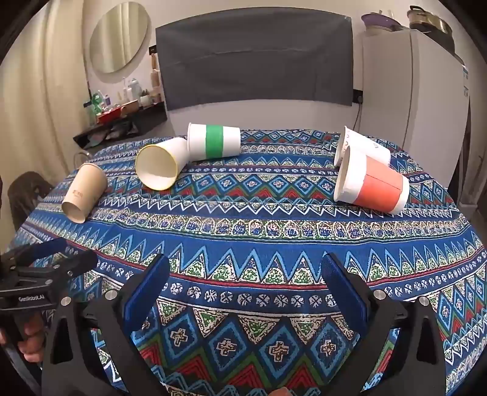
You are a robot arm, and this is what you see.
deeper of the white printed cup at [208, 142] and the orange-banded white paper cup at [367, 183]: white printed cup
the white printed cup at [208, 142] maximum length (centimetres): 9.0
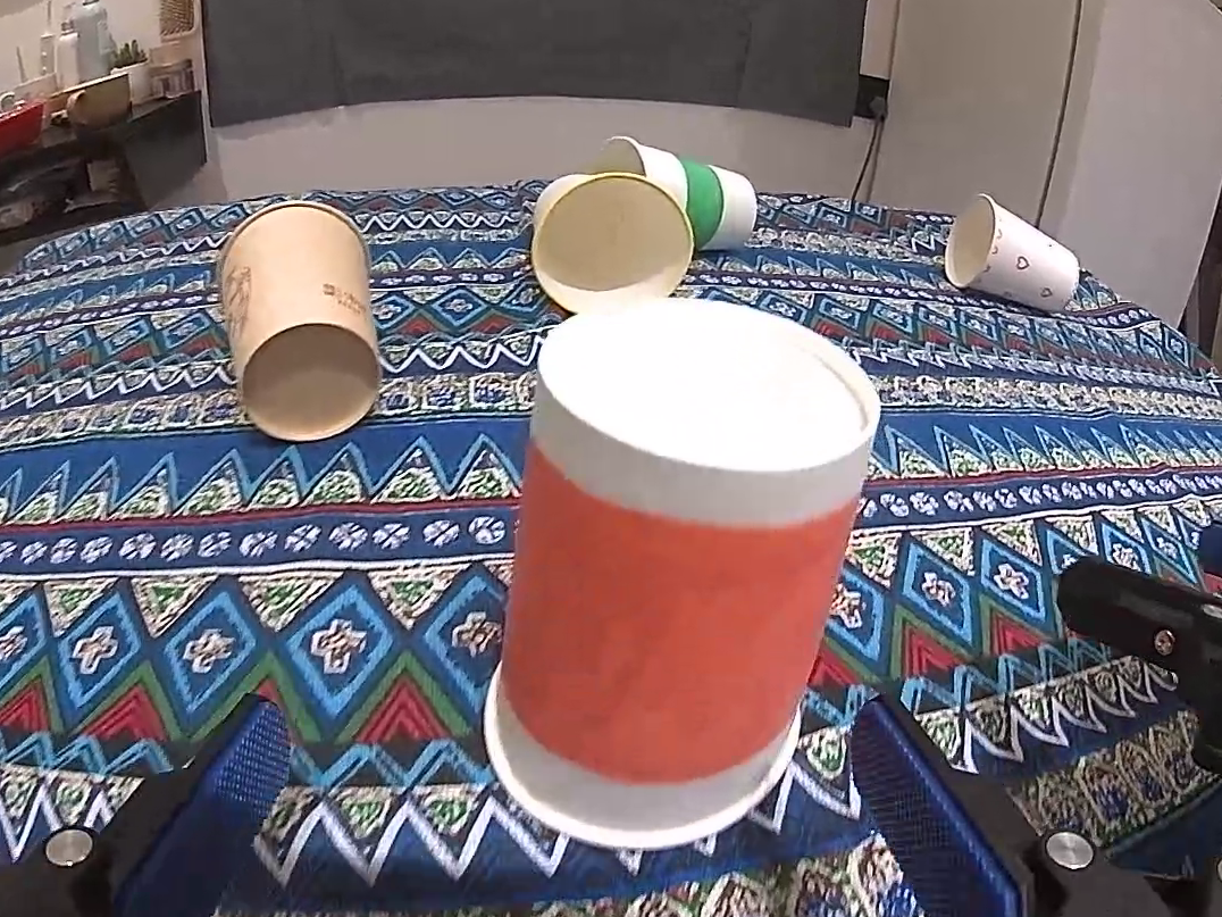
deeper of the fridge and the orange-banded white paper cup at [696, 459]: fridge
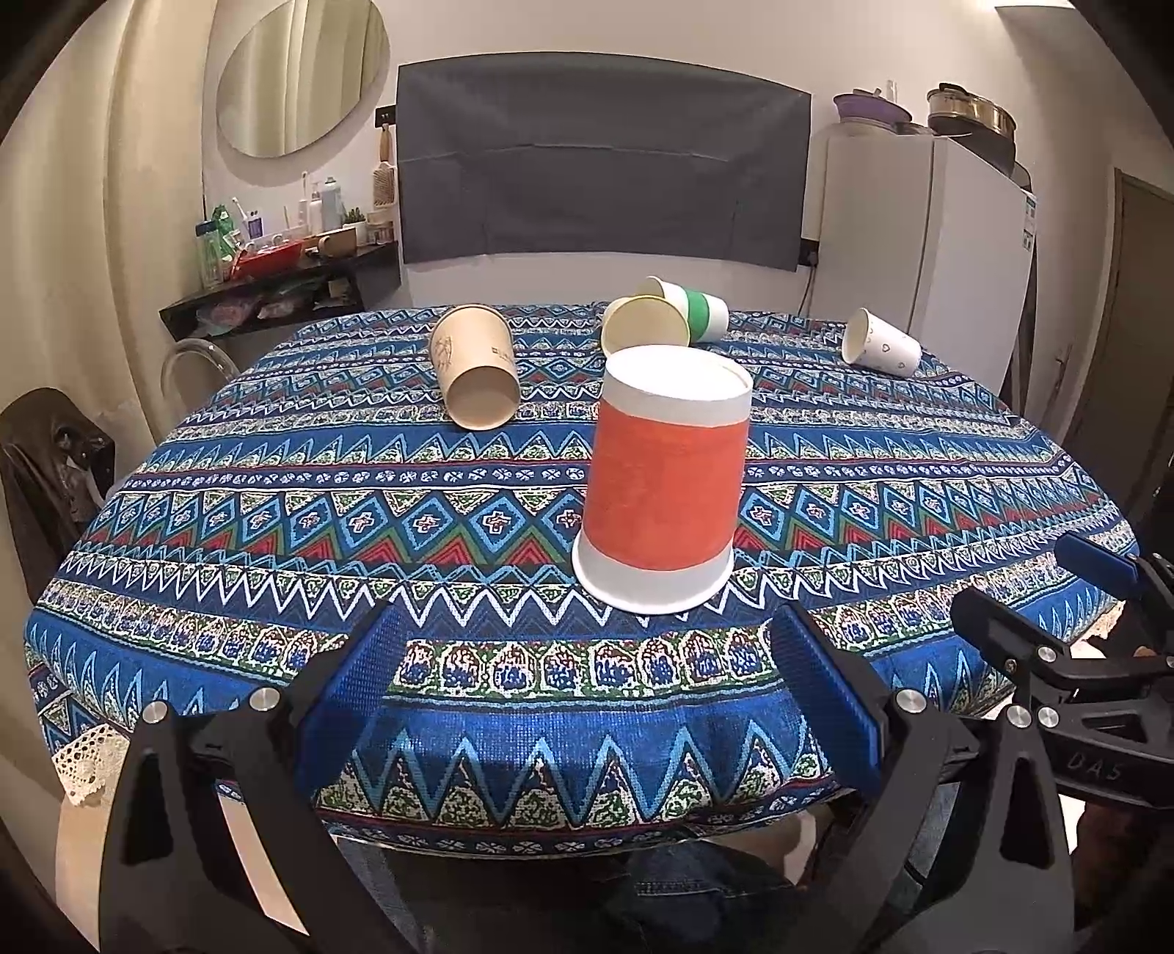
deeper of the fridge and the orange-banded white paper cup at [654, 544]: fridge
